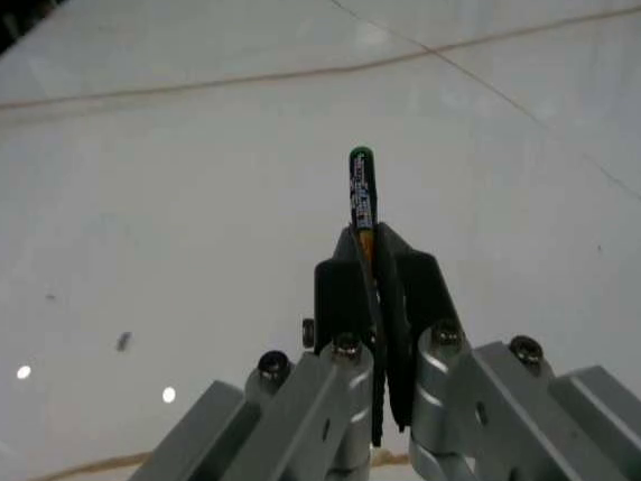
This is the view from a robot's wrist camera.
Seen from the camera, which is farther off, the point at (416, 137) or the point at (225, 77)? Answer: The point at (225, 77).
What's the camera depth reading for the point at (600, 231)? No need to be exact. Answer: Approx. 235 millimeters.
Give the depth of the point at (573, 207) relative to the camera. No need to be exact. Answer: Approx. 248 millimeters.
